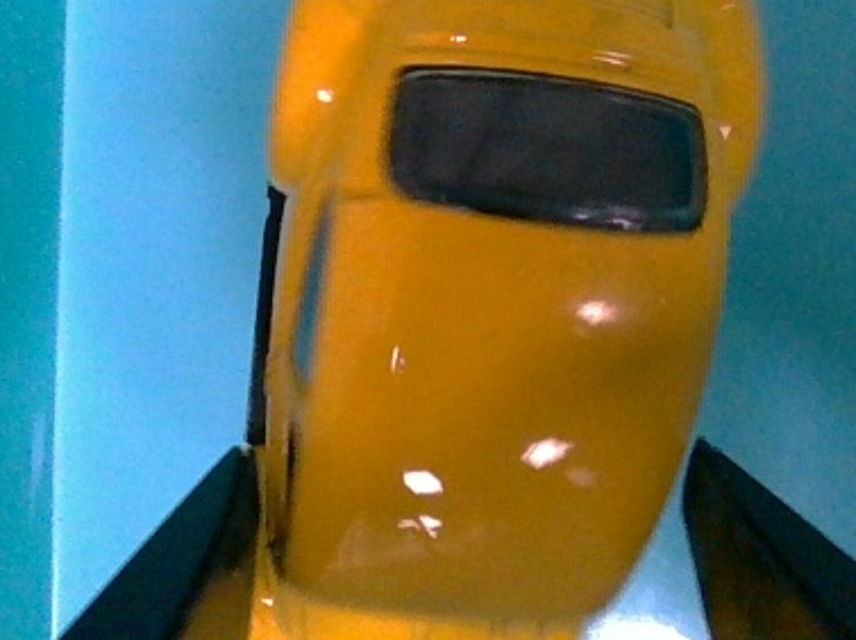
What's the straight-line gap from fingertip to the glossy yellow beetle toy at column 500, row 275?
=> 0.032 metres.
